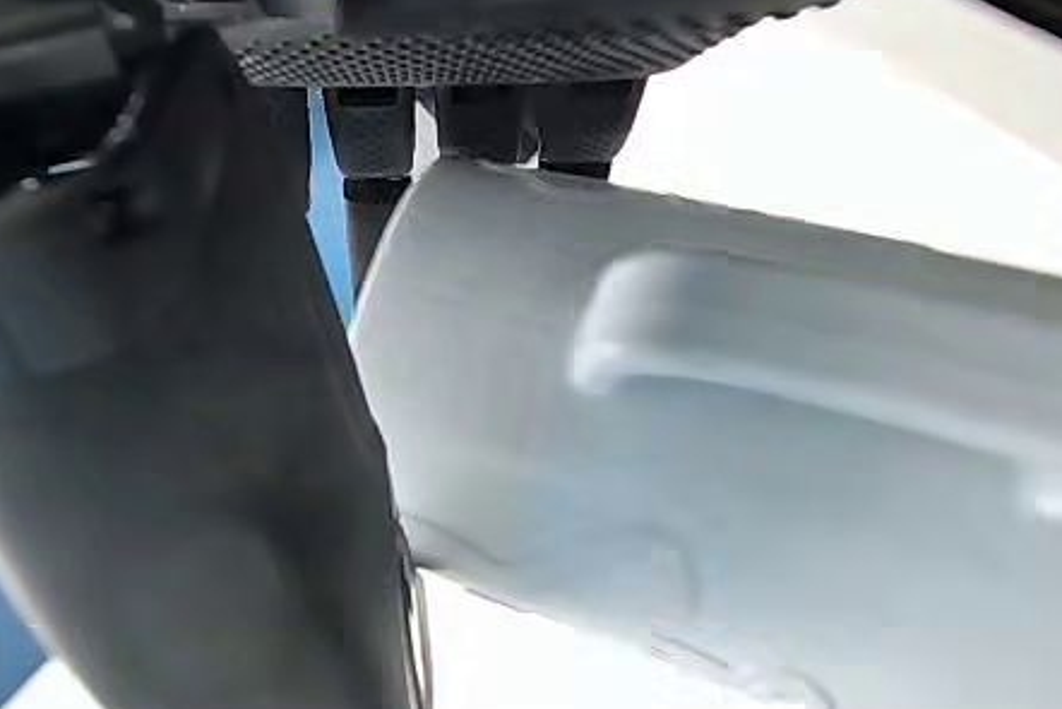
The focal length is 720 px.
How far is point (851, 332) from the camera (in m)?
0.08
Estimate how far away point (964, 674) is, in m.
0.08
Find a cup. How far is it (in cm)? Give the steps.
Position in the image: (782, 450)
Edge pixels: (741, 680), (838, 232)
Apparent span = √((838 − 741)² + (680 − 232)²) = 458 px
Real span ≈ 5.1 cm
Depth = focal length × real span ÷ apparent span = 720 × 5.1 ÷ 458 = 8.0 cm
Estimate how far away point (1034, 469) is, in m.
0.07
